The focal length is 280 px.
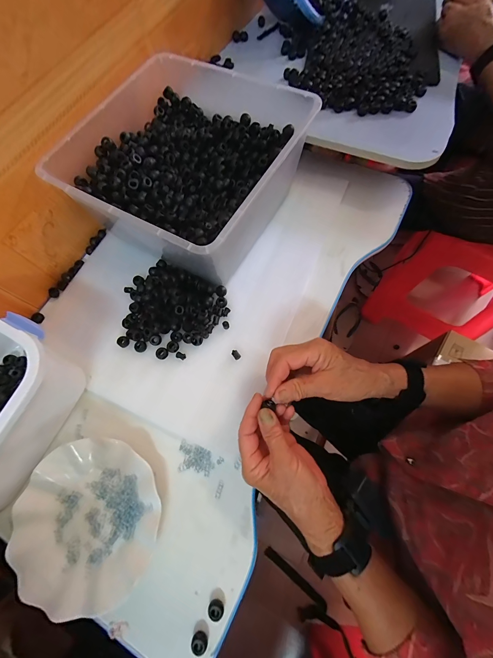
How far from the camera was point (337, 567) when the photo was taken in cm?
27.1

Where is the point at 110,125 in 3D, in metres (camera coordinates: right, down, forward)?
(-0.216, -0.323, 0.436)

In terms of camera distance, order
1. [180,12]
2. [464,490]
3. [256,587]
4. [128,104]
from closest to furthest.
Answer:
[464,490] < [128,104] < [180,12] < [256,587]

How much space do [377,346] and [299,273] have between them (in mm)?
734

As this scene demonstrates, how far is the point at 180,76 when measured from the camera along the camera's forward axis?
46.1 cm

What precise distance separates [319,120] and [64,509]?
73.1 centimetres

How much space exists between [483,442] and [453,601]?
14.0cm

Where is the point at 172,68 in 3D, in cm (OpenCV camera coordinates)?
(-12.2, -43.2, 45.8)

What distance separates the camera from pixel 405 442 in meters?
0.376

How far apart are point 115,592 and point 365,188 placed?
712mm

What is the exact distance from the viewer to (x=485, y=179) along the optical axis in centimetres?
57.7

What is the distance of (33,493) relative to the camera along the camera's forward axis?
0.358 meters

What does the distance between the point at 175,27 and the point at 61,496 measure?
2.662 feet

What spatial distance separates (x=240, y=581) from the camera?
1.069 ft

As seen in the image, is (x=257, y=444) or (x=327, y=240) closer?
(x=257, y=444)

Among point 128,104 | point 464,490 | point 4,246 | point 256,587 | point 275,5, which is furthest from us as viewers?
point 256,587

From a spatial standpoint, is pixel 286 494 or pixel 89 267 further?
pixel 89 267

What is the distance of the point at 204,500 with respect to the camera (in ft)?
1.157

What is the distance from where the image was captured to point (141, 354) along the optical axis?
0.415 metres

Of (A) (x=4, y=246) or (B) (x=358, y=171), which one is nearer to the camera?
(A) (x=4, y=246)

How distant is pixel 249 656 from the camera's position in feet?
2.555

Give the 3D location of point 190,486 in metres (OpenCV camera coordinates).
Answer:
(-0.073, 0.205, 0.359)

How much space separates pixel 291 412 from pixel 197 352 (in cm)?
16.7
